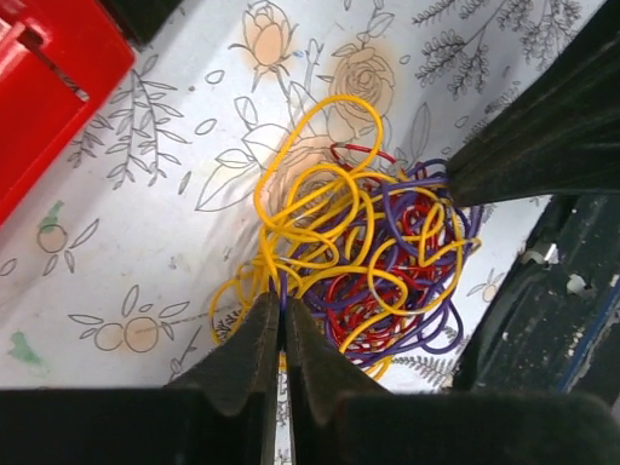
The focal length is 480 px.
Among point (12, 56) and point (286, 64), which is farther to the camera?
point (286, 64)

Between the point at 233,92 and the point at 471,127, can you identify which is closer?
the point at 233,92

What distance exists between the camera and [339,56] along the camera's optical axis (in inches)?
6.49

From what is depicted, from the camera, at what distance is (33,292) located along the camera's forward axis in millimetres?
136

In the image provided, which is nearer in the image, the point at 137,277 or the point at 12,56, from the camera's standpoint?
the point at 12,56

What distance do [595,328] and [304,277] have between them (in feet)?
0.665

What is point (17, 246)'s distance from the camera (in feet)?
0.433

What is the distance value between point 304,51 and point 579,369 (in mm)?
234

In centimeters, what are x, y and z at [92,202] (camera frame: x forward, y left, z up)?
(13.9, 6.5, 0.9)

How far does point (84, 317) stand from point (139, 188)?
4.4 cm

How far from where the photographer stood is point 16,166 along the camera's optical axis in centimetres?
9.9

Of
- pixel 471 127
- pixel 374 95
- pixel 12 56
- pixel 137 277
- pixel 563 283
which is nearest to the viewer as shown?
pixel 12 56

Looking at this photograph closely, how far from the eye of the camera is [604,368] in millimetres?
281

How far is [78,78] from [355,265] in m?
0.093

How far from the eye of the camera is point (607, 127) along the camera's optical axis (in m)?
0.119

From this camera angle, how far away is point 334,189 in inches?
6.43

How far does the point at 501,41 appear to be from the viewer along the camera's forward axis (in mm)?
195

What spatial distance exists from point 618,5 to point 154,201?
0.428 feet

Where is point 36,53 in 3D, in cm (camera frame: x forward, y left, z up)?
(8.9, 5.2, 3.4)

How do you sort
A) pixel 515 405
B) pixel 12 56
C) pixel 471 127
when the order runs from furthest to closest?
pixel 471 127, pixel 12 56, pixel 515 405

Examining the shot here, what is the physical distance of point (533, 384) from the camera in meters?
0.260

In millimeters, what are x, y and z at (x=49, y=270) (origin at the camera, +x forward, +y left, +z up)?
(137, 78, -11)

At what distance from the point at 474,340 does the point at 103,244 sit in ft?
0.586
